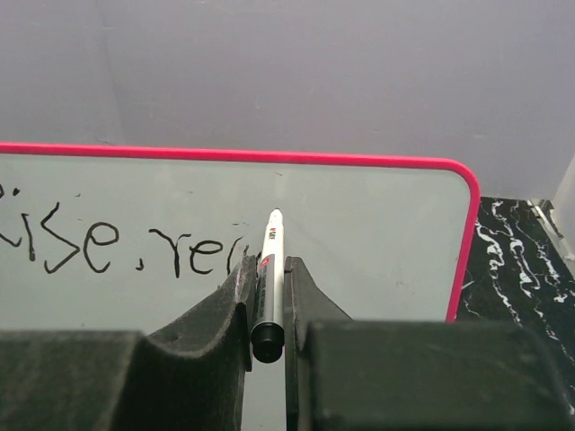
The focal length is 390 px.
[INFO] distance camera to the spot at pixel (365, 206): 241 mm
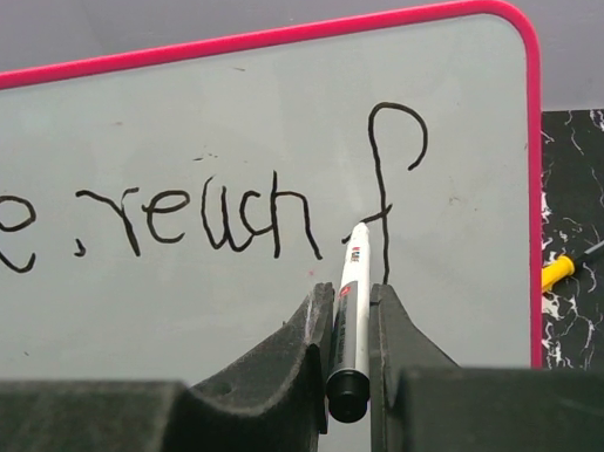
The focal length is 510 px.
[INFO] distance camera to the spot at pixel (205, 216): 244 mm
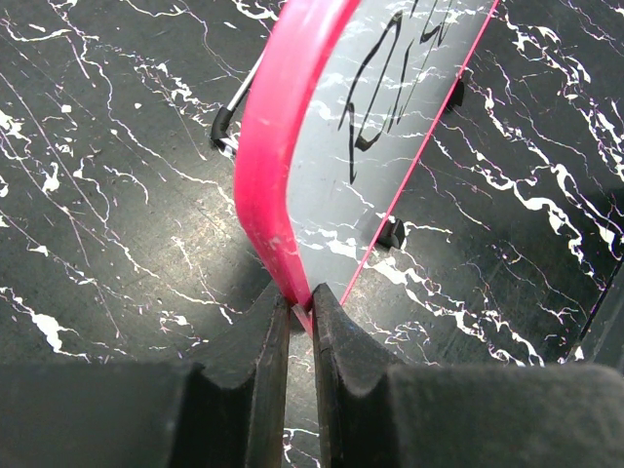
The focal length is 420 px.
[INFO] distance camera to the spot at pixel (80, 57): 305 mm
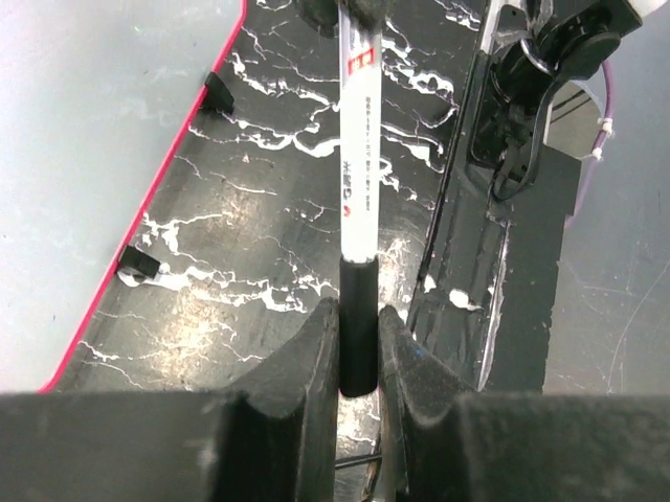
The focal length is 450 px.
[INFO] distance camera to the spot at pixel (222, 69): 388 mm
